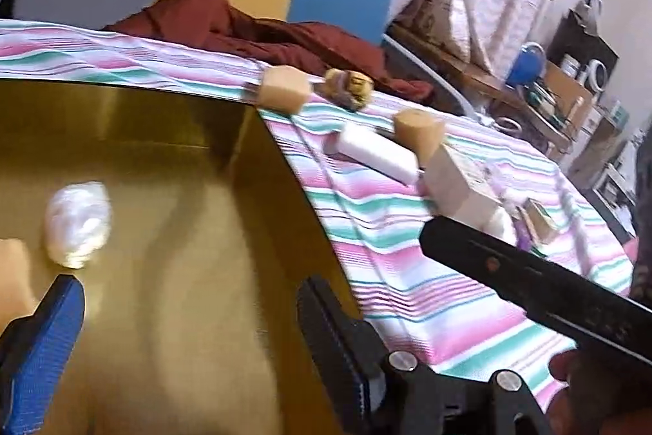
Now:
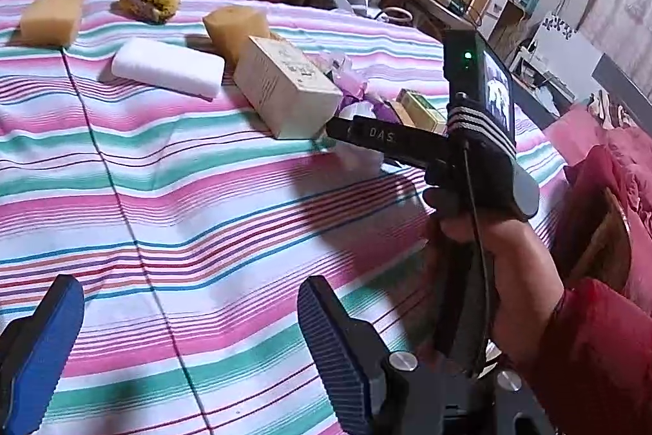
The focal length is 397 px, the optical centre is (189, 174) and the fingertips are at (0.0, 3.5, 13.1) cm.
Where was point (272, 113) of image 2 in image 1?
[446, 203]
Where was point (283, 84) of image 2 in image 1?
[460, 185]
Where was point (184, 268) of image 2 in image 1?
[408, 307]
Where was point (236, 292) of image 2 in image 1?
[443, 328]
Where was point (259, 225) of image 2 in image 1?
[451, 284]
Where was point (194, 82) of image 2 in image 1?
[398, 170]
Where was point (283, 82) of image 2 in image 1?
[461, 184]
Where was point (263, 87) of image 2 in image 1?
[444, 184]
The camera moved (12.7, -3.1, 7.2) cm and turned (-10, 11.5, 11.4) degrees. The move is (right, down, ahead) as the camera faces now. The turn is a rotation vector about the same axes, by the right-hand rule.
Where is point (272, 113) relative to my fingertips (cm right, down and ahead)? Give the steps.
Same point in image 1: (446, 203)
Lens distortion: too large to triangulate
Depth ≈ 32.4 cm
Right of the camera ≈ 6.9 cm
Down from the camera ≈ -5.1 cm
Offset = (right, down, depth) − fingertips = (6.9, -5.1, 32.4) − (0.0, 3.5, 13.1) = (6.9, -8.6, 19.3) cm
Between the fingers? no
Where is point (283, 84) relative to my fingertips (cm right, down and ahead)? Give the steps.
Same point in image 1: (460, 185)
Lens distortion: too large to triangulate
Depth ≈ 31.1 cm
Right of the camera ≈ 7.6 cm
Down from the camera ≈ -7.3 cm
Offset = (right, down, depth) − fingertips = (7.6, -7.3, 31.1) − (0.0, 3.5, 13.1) = (7.6, -10.8, 18.0) cm
Between the fingers? no
